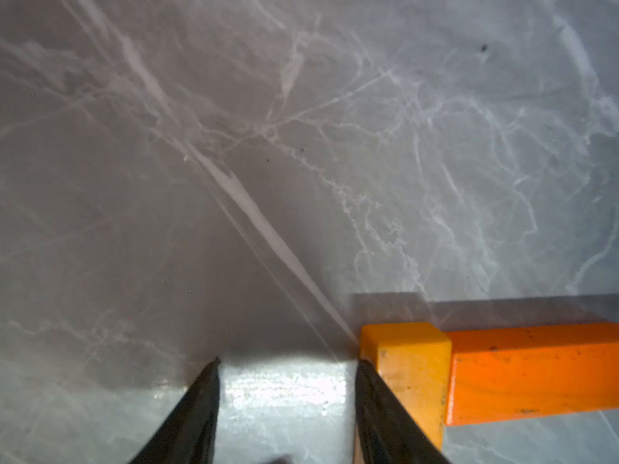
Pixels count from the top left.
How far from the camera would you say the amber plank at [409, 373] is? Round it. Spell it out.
ten centimetres
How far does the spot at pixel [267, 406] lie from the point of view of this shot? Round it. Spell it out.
ten centimetres
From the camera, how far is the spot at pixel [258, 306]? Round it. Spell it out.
nine centimetres
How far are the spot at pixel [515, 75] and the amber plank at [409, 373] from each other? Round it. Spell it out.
eleven centimetres
